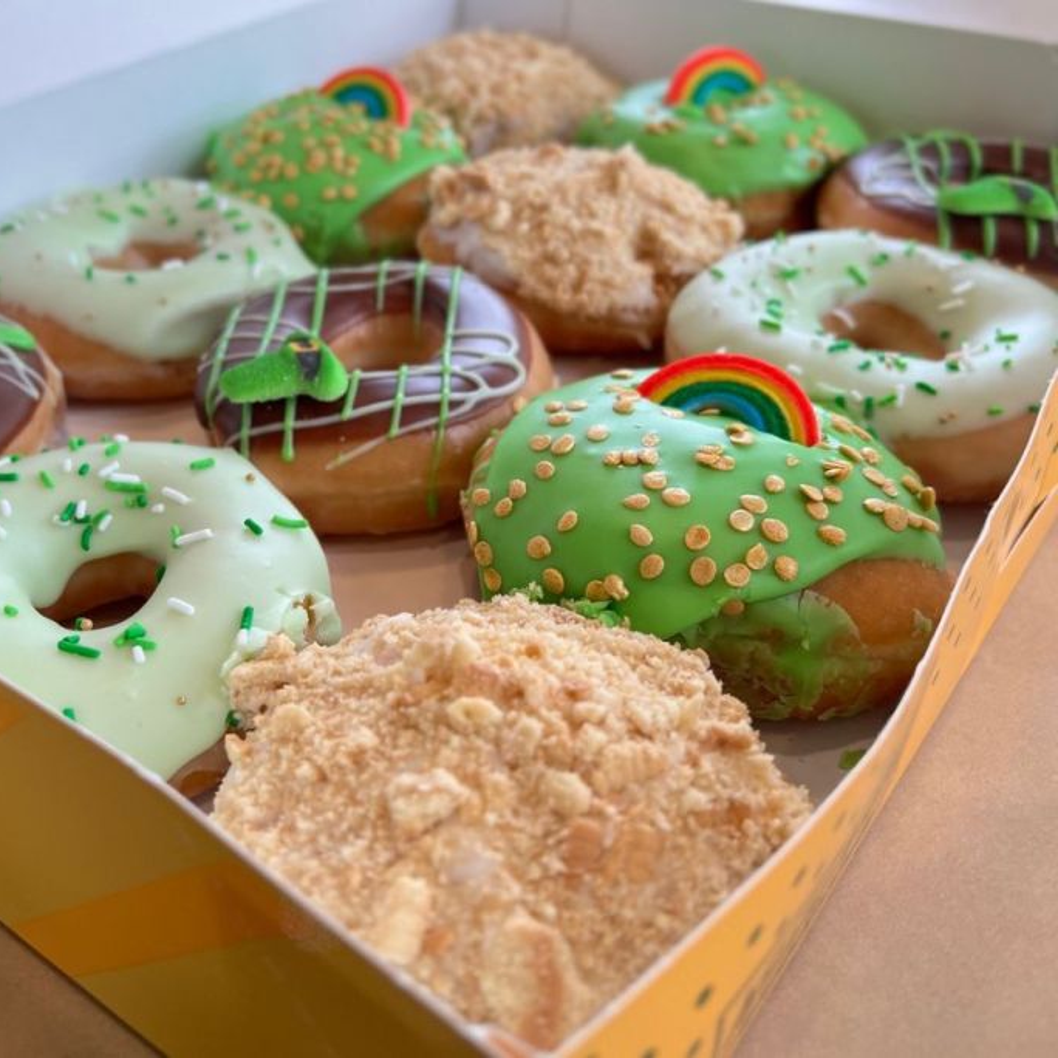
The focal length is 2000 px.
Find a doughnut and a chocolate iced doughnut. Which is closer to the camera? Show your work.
Doughnut: pixel (720, 531), depth ~ 38.0 cm
Chocolate iced doughnut: pixel (370, 389), depth ~ 44.0 cm
Depths: 38.0 < 44.0
Closer to the camera: doughnut
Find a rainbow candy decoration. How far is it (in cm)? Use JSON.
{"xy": [737, 393], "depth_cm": 41.0}
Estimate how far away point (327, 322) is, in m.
0.469
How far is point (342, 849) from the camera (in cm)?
32.6
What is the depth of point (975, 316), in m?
0.470
